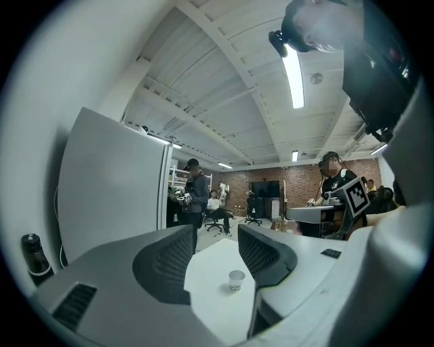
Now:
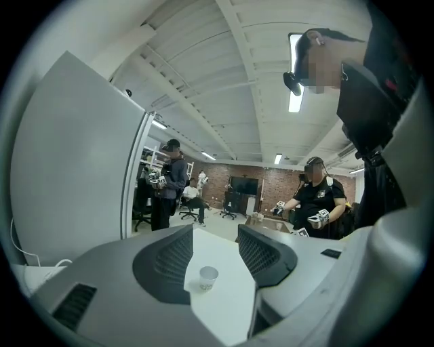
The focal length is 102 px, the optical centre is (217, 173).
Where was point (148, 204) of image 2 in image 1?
[175, 220]
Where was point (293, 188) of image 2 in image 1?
[316, 183]
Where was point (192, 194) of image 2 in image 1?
[215, 206]
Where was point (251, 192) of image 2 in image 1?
[273, 194]
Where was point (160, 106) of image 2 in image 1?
[172, 128]
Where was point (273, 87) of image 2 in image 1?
[273, 88]
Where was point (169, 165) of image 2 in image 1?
[192, 182]
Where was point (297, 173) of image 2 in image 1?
[317, 166]
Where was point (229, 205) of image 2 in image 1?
[253, 211]
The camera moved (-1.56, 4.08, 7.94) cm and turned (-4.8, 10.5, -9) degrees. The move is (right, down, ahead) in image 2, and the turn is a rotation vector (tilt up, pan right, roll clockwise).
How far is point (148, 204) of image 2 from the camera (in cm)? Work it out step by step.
In image 1: (175, 220)
Lens distortion: too large to triangulate
Estimated depth ≈ 179.6 cm
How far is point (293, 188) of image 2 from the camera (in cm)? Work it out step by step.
In image 1: (316, 183)
Lens distortion: too large to triangulate
Estimated depth ≈ 420.2 cm
